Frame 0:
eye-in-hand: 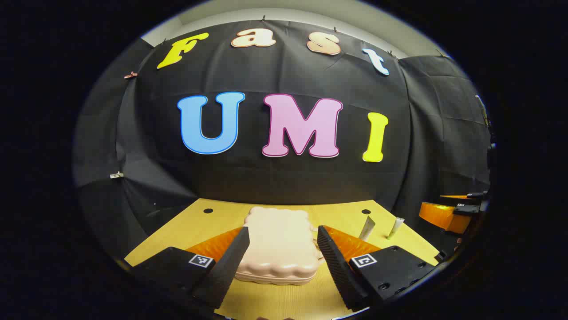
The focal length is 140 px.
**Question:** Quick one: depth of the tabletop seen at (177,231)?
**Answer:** 431 millimeters.

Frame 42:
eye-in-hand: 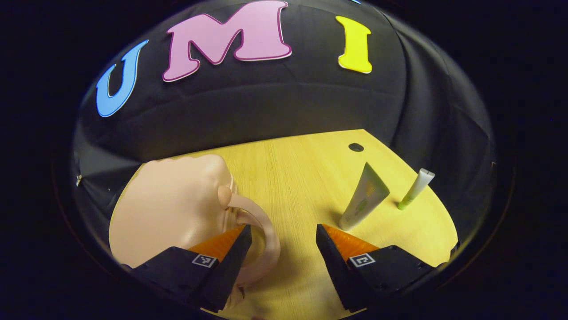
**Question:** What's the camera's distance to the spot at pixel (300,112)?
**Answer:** 449 millimeters.

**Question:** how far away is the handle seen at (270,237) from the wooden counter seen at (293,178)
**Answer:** 218 millimeters.

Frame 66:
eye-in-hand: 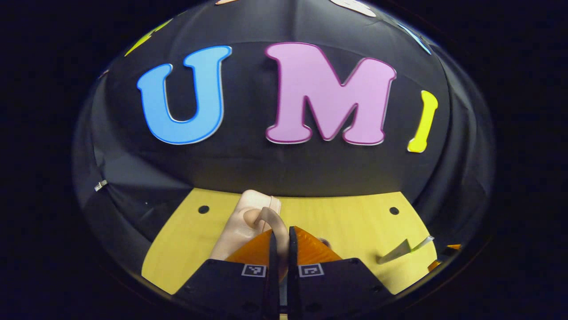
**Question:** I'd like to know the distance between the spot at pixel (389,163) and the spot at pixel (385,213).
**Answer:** 274 millimeters.

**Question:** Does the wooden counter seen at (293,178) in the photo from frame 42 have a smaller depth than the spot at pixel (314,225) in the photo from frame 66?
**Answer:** Yes.

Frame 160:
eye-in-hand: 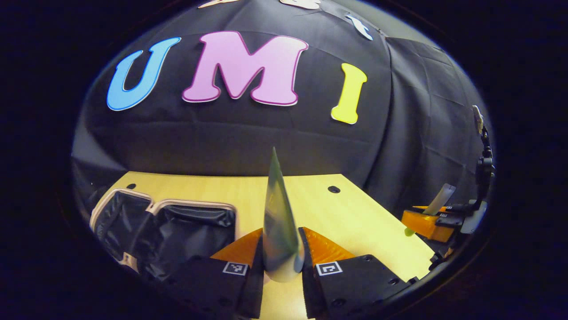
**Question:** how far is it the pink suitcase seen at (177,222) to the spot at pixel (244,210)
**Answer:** 209 millimeters.

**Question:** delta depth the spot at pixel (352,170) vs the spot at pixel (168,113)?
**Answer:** 409 millimeters.

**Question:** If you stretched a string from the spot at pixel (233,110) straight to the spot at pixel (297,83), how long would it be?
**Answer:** 222 millimeters.

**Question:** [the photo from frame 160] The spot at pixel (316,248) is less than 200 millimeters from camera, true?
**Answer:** Yes.

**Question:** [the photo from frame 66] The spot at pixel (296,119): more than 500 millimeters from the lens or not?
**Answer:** No.

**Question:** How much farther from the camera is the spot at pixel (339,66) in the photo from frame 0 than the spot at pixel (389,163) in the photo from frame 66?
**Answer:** 96 millimeters.

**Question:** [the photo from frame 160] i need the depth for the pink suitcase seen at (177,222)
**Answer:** 269 millimeters.

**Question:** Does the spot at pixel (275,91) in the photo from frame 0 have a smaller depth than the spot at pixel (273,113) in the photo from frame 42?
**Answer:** No.

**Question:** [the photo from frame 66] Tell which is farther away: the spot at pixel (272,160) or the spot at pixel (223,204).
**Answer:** The spot at pixel (223,204).

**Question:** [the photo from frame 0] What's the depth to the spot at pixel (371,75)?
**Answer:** 512 millimeters.

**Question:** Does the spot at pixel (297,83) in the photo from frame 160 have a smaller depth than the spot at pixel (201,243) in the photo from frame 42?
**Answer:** No.

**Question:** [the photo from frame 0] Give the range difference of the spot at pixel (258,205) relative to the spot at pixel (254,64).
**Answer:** 275 millimeters.

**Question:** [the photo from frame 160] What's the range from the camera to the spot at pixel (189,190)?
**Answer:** 435 millimeters.

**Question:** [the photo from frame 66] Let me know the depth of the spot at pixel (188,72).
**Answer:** 228 millimeters.

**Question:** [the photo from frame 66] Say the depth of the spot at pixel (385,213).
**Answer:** 481 millimeters.

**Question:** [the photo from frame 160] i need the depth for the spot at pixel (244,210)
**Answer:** 401 millimeters.

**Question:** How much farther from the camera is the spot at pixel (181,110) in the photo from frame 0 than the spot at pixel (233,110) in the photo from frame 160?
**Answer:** 127 millimeters.

